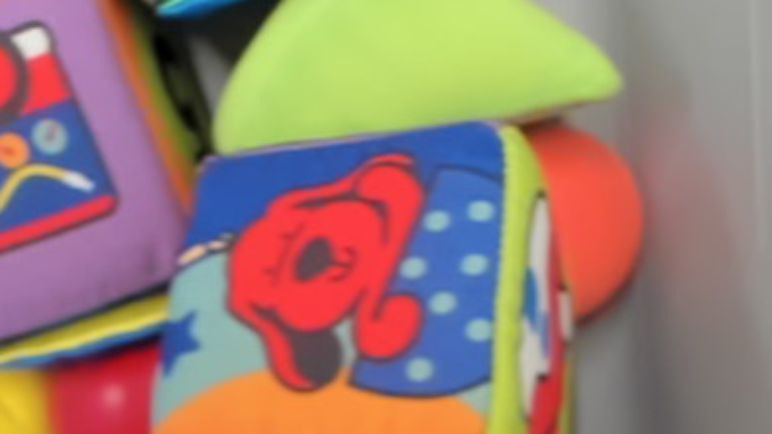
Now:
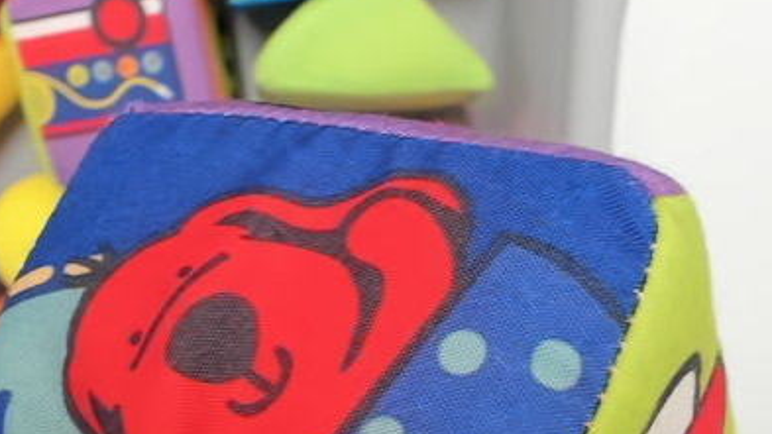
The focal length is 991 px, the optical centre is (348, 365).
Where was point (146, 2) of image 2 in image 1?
[22, 40]
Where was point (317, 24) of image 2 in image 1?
[312, 29]
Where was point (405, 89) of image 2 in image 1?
[476, 114]
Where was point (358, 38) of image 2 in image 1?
[385, 41]
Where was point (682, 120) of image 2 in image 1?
out of view
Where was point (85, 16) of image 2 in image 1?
out of view
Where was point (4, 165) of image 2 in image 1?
out of view
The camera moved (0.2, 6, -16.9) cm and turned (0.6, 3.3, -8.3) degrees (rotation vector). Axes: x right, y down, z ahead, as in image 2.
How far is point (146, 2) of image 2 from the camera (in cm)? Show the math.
In image 1: (22, 40)
Lens distortion: small
Without the rotation = (22, 40) rotated by (-0.6, -3.3, 8.3) degrees = (10, -3)
Shift in x = 10 - 146 = -136 px
Pixels from centre = 10 - 348 = -338 px
Depth = (focal length · move right - pixels from centre · move ahead) / shift = (991 · 0.2 - (-338) · (-16.9)) / (-136) = (198.2 - 5712.2) / (-136) = -5514 / (-136) = 40.5 cm
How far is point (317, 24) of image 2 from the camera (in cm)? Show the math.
In image 1: (312, 29)
Lens distortion: small
Without the rotation = (312, 29) rotated by (-0.6, -3.3, 8.3) degrees = (303, 34)
Shift in x = 303 - 317 = -14 px
Pixels from centre = 303 - 348 = -45 px
Depth = (focal length · move right - pixels from centre · move ahead) / shift = (991 · 0.2 - (-45) · (-16.9)) / (-14) = (198.2 - 760.5) / (-14) = -562.3 / (-14) = 40.2 cm
